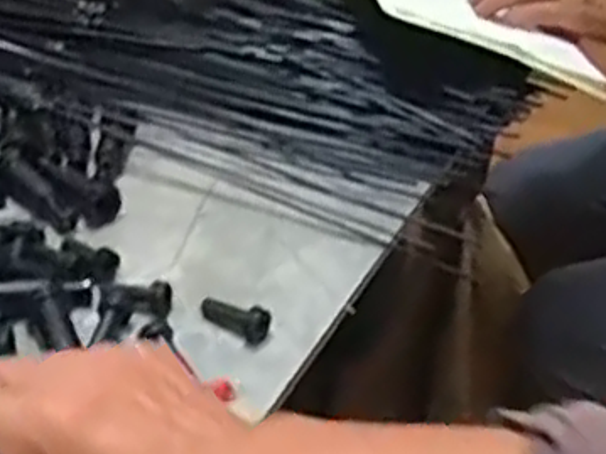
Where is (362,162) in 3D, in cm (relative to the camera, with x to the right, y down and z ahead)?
(4.0, -4.4, 70.5)

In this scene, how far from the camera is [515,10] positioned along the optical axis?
2.874ft

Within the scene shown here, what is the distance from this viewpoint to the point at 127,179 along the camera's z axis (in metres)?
0.67

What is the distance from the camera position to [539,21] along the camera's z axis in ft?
2.84

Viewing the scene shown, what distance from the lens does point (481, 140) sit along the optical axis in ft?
2.41

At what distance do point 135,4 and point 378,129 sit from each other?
8.58 inches

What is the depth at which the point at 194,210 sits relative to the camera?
65.4 cm

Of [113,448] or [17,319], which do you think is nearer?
[113,448]

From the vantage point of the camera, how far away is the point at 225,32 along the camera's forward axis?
0.78 meters

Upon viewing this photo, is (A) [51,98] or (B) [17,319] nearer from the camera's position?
(B) [17,319]

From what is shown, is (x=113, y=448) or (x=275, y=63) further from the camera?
(x=275, y=63)

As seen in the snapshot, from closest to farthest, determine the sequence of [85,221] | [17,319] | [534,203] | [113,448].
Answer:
[113,448], [17,319], [85,221], [534,203]

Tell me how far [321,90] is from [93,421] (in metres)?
0.43

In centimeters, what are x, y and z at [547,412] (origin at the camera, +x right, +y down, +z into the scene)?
(8.8, 6.6, 37.6)

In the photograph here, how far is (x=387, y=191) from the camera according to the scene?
0.68 meters

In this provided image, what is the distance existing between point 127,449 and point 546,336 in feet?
2.64

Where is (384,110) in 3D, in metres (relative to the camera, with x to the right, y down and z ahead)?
(0.057, -0.082, 0.732)

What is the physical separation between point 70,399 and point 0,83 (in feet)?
1.37

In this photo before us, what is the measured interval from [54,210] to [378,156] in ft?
0.72

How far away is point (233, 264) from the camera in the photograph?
0.62m

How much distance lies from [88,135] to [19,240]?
0.389 feet

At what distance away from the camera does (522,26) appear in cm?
88.1

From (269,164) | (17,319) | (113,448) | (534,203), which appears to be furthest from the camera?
(534,203)
